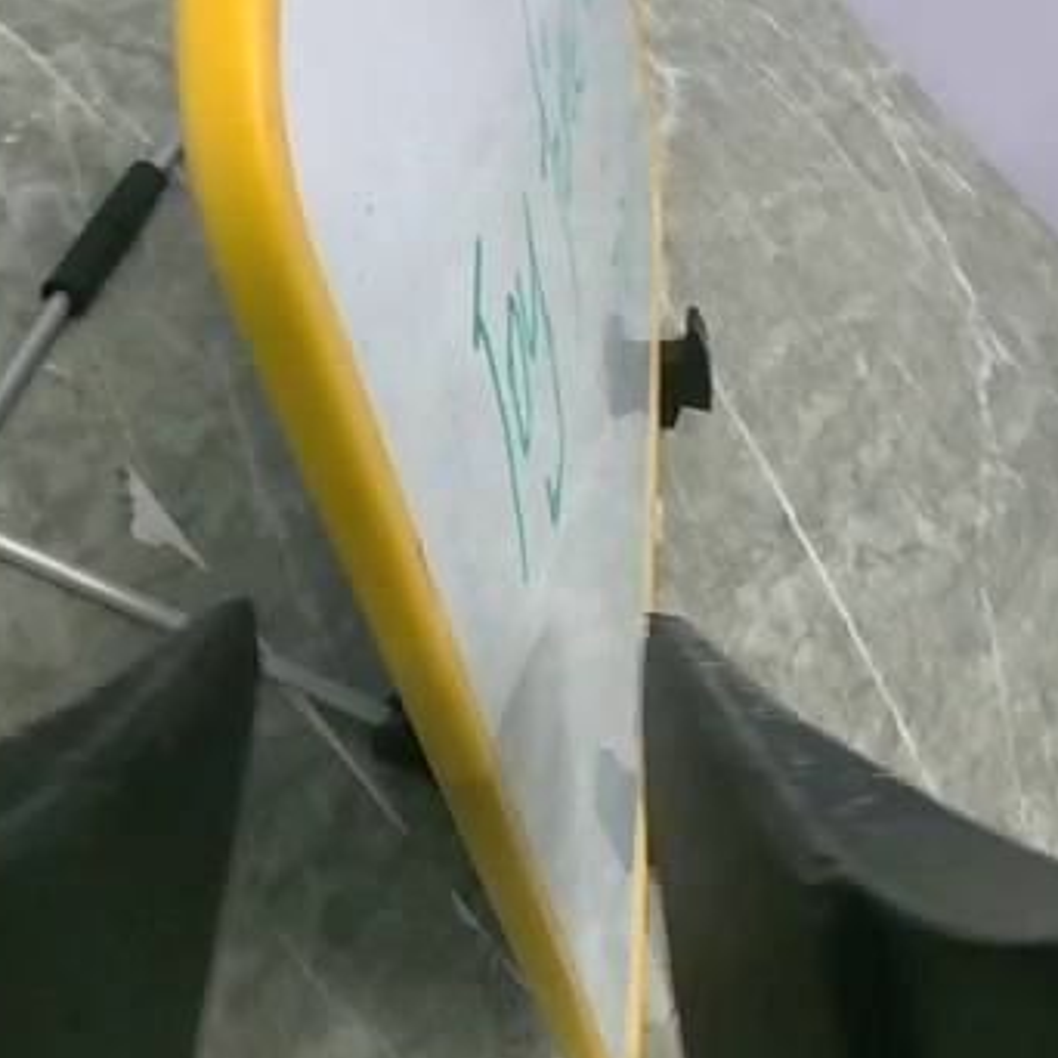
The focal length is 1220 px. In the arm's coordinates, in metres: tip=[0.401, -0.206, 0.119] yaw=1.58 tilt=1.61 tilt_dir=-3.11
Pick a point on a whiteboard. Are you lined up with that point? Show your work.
Whiteboard: pixel (416, 100)
Where the gripper would land if it went straight down: (449, 640)
Error right in the picture: about -0.033 m
Error up in the picture: about 0.016 m
Picture right, in the arm's axes = (cos(yaw), sin(yaw)) = (cos(1.58), sin(1.58)) = (-0.009, 1.000)
Picture up, in the arm's axes = (-sin(yaw), cos(yaw)) = (-1.000, -0.009)
Move = error right * picture right + error up * picture up = -0.033 * (-0.009, 1.000) + 0.016 * (-1.000, -0.009) = (-0.016, -0.033) m
Target = tip + move = (0.401, -0.206) + (-0.016, -0.033) = (0.385, -0.239) m
Distance to move = sqrt((-0.016)^2 + (-0.033)^2) = 0.037 m
Lined up (within 0.02 m)? 0.037 >= 0.02, so no
